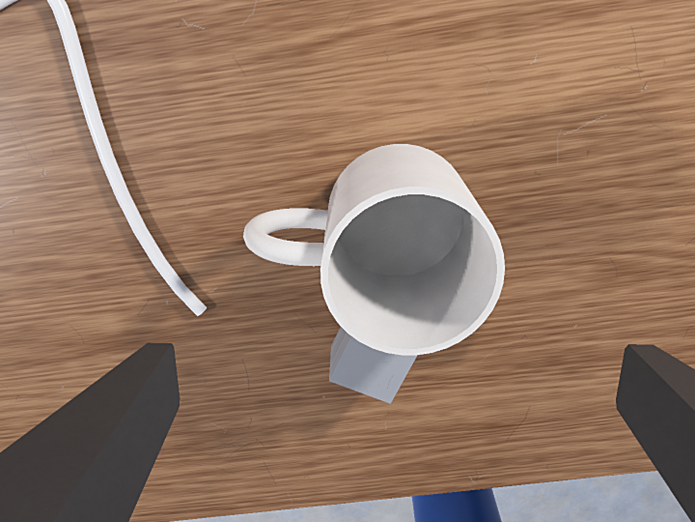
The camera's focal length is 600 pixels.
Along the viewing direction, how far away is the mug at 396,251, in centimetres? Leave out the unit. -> 32.0
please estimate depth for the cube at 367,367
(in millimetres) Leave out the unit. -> 311
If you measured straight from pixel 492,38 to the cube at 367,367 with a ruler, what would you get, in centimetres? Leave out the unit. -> 17.3
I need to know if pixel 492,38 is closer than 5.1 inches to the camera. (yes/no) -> No
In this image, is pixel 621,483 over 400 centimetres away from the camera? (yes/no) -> No
